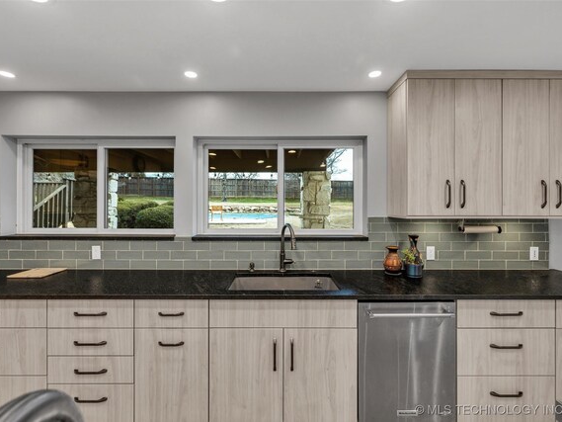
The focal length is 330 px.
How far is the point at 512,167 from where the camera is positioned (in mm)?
2267

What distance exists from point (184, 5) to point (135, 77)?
972 mm

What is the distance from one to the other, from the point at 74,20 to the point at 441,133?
227 cm

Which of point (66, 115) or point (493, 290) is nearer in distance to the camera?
point (493, 290)

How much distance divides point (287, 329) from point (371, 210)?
1203 millimetres

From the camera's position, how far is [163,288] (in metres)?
2.06

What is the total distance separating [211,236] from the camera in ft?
8.73

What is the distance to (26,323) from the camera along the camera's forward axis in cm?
190

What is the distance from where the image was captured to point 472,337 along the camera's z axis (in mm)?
1911

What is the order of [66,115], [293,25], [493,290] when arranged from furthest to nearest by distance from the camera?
[66,115], [493,290], [293,25]

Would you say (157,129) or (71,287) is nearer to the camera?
(71,287)

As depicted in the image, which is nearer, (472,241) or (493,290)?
(493,290)

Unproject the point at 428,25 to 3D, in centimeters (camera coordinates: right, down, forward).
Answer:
(75, -95, 169)

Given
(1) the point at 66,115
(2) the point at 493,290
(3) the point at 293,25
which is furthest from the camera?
(1) the point at 66,115

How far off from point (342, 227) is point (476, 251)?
1.06m

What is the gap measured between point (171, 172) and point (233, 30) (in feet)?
4.58

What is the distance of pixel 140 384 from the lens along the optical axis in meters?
1.92

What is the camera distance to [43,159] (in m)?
2.79

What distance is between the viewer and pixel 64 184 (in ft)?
9.17

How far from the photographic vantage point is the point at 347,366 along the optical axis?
1927 mm

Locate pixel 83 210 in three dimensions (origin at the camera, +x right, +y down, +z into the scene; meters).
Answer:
(-1.67, -0.01, 2.78)

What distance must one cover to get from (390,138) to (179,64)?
1.62 metres

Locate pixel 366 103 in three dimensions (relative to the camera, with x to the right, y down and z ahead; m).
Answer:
(0.68, -0.85, 2.61)
